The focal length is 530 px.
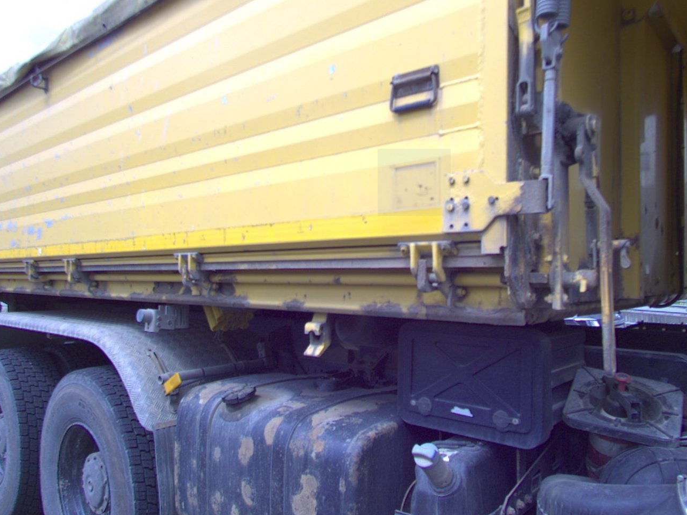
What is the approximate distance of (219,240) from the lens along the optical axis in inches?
75.8

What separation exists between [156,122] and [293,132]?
445 millimetres

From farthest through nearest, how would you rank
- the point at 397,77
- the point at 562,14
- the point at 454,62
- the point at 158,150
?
1. the point at 158,150
2. the point at 397,77
3. the point at 454,62
4. the point at 562,14

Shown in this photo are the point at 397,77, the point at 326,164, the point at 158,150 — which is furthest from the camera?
the point at 326,164

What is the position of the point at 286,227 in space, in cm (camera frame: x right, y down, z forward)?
(-20, -10, 184)

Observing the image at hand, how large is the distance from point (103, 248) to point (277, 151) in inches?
47.1

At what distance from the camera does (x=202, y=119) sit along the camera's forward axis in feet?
5.31

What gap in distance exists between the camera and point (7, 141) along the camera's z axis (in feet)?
9.74

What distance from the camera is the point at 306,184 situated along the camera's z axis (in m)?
1.50

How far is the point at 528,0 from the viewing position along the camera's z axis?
1.03m

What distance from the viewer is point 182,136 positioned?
1.63m

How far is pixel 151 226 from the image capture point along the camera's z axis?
195cm

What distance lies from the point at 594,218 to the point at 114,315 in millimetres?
2395

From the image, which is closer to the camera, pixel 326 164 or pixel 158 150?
pixel 158 150

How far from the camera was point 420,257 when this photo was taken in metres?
1.34

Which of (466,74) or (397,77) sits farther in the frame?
(397,77)

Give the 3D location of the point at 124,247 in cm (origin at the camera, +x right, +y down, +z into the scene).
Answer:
(-98, -5, 238)

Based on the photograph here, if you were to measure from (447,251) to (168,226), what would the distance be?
1203 mm

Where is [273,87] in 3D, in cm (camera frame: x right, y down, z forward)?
(-20, -47, 154)

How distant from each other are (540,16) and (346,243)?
0.70 meters

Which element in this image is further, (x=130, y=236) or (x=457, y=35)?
(x=130, y=236)

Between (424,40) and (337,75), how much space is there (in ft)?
1.20

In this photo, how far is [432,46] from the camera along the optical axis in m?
1.25
